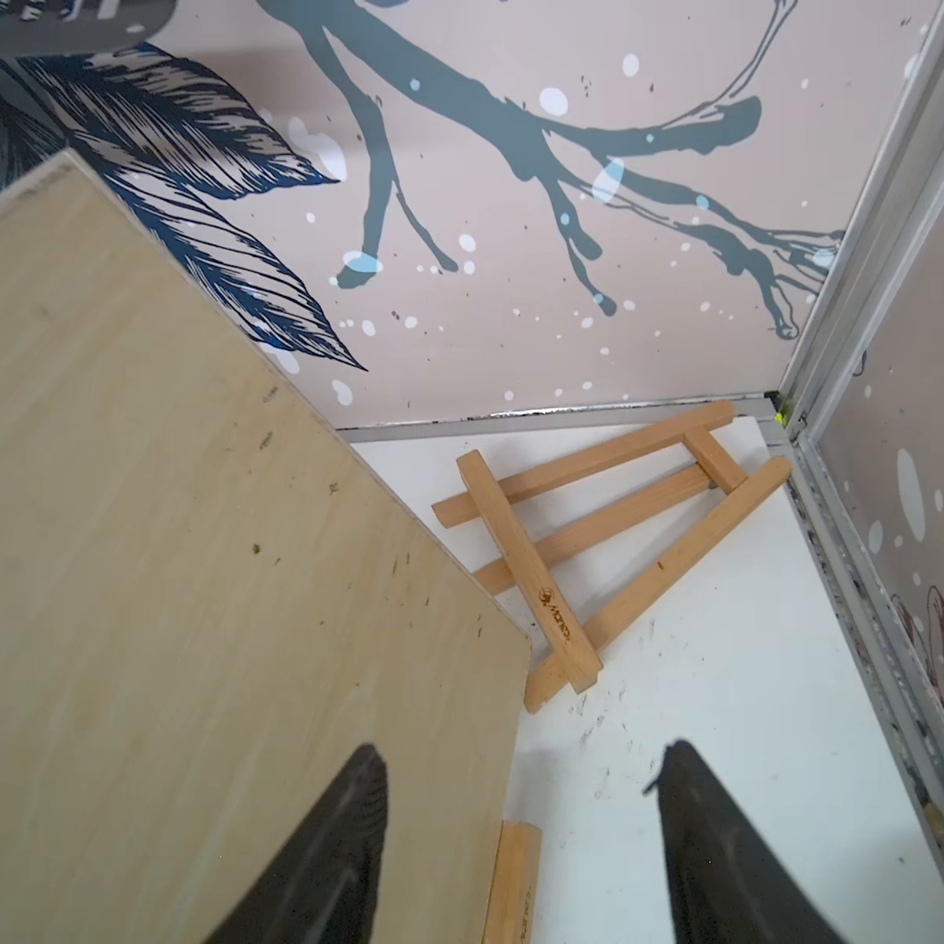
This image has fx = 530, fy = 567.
Q1. How much approach distance remains between the fingertips and the small wooden easel located at (488, 496)?
(1) 11.6 centimetres
(2) 47.2 centimetres
(3) 18.5 centimetres
(4) 29.6 centimetres
A1. 4

Q2. What lateral correction lines the TCP up with the small wooden easel located at (488, 496)?
(1) right by 3.0 centimetres
(2) left by 3.0 centimetres
A2. 2

